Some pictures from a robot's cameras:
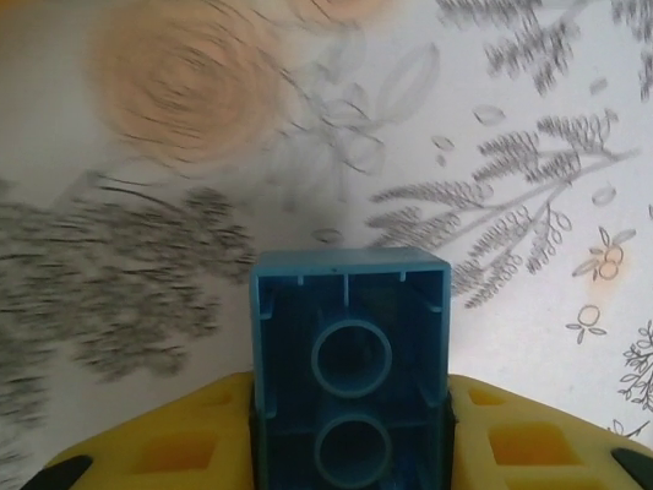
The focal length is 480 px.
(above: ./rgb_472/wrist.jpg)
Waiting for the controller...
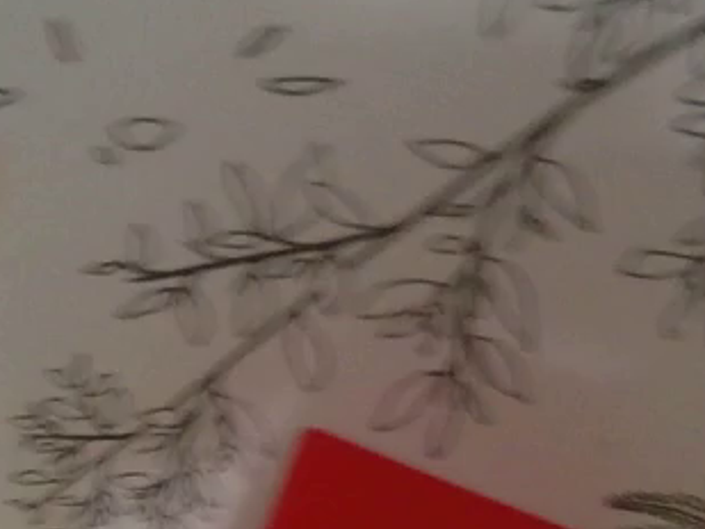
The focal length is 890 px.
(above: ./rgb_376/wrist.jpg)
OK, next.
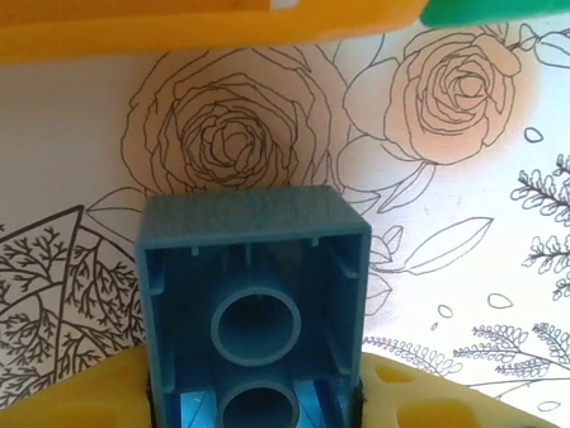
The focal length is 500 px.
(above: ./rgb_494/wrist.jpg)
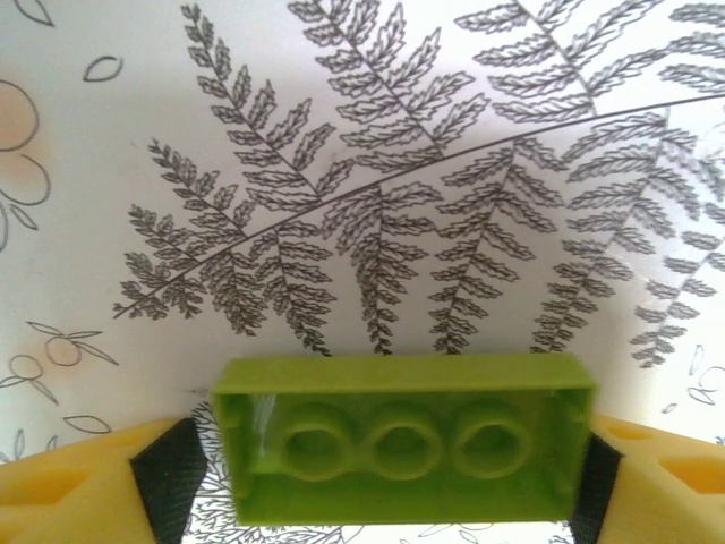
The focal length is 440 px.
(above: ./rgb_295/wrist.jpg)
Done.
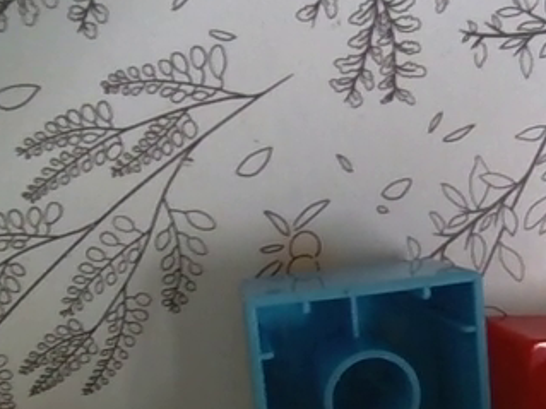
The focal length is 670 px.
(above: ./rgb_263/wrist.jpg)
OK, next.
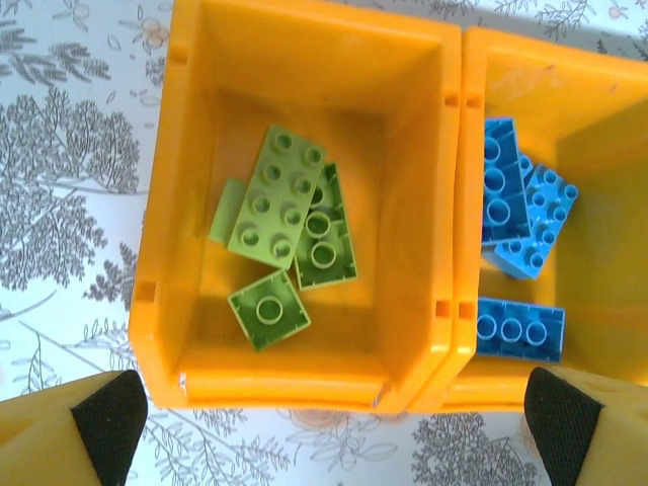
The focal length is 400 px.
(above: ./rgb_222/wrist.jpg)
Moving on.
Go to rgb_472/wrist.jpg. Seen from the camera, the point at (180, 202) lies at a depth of eleven centimetres.
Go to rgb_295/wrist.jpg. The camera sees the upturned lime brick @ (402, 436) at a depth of eight centimetres.
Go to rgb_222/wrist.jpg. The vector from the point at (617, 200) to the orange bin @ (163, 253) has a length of twenty-three centimetres.
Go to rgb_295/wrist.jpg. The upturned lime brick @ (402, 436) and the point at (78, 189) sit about seven centimetres from each other.
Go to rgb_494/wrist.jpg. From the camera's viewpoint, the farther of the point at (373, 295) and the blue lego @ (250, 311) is the point at (373, 295).
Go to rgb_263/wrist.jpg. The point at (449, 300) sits nine centimetres from the camera.
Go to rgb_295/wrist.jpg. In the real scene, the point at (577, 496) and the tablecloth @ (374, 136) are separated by seven centimetres, point to point.
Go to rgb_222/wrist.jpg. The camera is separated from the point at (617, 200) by twenty-one centimetres.
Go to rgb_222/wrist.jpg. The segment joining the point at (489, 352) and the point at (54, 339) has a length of twenty-three centimetres.
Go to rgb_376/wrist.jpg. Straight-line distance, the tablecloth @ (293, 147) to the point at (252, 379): two centimetres.
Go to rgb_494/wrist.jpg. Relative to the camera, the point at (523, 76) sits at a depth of ten centimetres.
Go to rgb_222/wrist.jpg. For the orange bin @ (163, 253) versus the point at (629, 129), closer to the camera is the orange bin @ (163, 253).
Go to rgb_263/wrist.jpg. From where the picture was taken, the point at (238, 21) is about eleven centimetres away.
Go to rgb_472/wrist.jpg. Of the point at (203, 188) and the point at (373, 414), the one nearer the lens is the point at (373, 414).
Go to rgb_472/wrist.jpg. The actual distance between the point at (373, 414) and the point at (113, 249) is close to seven centimetres.
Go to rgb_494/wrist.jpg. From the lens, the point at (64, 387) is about seven centimetres away.
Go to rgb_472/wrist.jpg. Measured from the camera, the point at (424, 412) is eight centimetres away.
